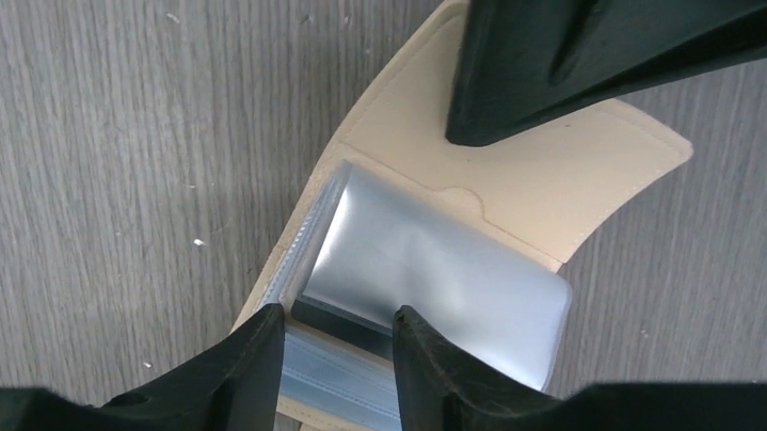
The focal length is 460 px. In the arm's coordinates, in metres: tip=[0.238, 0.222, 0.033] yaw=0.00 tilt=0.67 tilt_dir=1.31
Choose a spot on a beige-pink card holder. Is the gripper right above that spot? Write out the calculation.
Beige-pink card holder: pixel (534, 188)
Where the gripper would land: (336, 314)
Offset right in the picture ≈ 0.071 m
Offset up in the picture ≈ 0.039 m
Picture right, in the arm's axes = (cos(yaw), sin(yaw)) = (cos(0.00), sin(0.00)) = (1.000, 0.000)
Picture up, in the arm's axes = (-sin(yaw), cos(yaw)) = (0.000, 1.000)
Move = offset right × picture right + offset up × picture up = 0.071 × (1.000, 0.000) + 0.039 × (0.000, 1.000) = (0.071, 0.039) m
New position = tip + move = (0.238, 0.222) + (0.071, 0.039) = (0.309, 0.261) m
Distance to move = √(0.071² + 0.039²) = 0.081 m
Lined up (within 0.02 m)? 0.081 ≥ 0.02, so no
